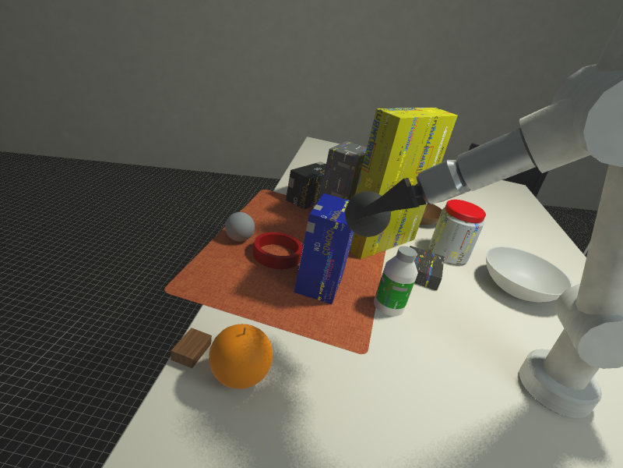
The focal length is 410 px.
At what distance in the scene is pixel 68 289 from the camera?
1964 millimetres

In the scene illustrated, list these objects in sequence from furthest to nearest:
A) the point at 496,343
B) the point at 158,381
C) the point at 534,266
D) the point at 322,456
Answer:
the point at 534,266 → the point at 496,343 → the point at 158,381 → the point at 322,456

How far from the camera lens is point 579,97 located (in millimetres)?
370

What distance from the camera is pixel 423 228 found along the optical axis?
101.2 centimetres

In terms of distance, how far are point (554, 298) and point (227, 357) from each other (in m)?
0.614

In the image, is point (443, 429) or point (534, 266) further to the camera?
point (534, 266)

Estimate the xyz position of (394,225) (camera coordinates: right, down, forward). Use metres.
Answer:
(0.172, -0.017, 0.858)

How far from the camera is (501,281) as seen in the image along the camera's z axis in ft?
2.594

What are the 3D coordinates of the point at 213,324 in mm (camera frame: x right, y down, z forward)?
(-142, 132, 603)

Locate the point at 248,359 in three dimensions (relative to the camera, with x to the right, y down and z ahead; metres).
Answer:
(-0.073, 0.144, 0.479)

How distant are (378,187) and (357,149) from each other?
14.8 cm

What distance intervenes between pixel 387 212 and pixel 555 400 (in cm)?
35.1

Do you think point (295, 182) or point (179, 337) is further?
point (179, 337)

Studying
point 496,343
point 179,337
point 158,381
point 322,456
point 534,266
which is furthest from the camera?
point 179,337

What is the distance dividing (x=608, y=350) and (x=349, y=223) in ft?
1.183

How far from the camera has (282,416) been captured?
19.39 inches

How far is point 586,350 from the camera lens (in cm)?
52.4

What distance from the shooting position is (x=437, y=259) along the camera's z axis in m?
0.832

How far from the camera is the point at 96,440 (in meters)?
1.377

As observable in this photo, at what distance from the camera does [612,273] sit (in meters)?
0.487

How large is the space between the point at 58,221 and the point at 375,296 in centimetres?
236.9

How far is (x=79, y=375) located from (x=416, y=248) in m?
1.409

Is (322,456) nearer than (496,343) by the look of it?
Yes
